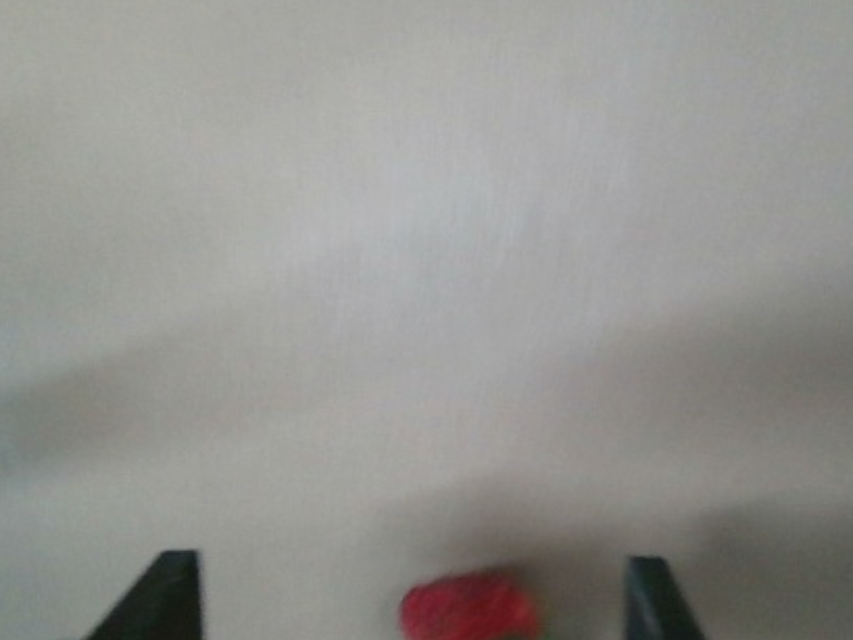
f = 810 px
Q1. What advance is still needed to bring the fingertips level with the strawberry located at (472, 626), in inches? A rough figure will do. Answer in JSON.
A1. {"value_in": 1}

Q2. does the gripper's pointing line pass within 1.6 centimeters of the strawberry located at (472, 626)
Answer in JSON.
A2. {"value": false}

